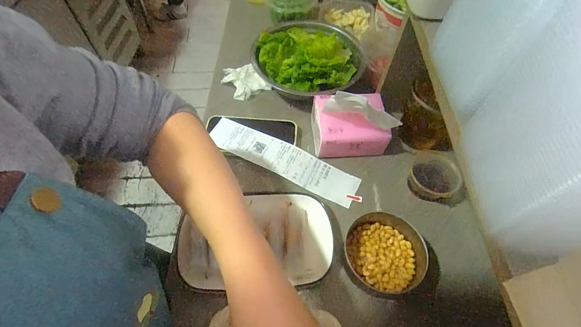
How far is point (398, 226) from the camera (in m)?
0.357
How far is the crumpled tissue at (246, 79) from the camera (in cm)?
55.6
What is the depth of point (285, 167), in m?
0.464
